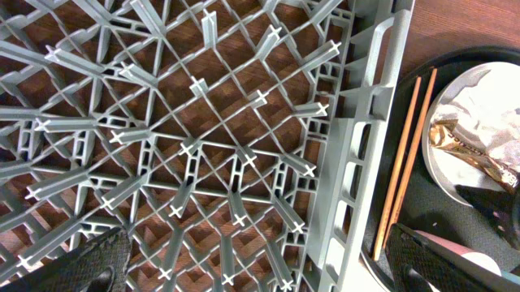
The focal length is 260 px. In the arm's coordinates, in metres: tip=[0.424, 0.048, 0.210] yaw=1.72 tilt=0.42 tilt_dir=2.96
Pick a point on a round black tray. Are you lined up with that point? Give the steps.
Round black tray: at (434, 214)
Spot straight below the gripper: (233, 165)
Offset right in the image ~ 0.275 m
Offset up in the image ~ -0.073 m
Image right, in the arm's axes = (cos(yaw), sin(yaw)) = (cos(1.72), sin(1.72)) = (-0.149, 0.989)
Image up, in the arm's axes = (-sin(yaw), cos(yaw)) = (-0.989, -0.149)
Move = offset right * image right + offset up * image up = 0.275 * (-0.149, 0.989) + (-0.073) * (-0.989, -0.149) = (0.031, 0.283) m
Target = tip + move = (0.424, 0.048) + (0.031, 0.283) = (0.455, 0.331) m
Length of the move = sqrt(0.031**2 + 0.283**2) = 0.285 m
Lined up (within 0.02 m)? 0.285 >= 0.02, so no
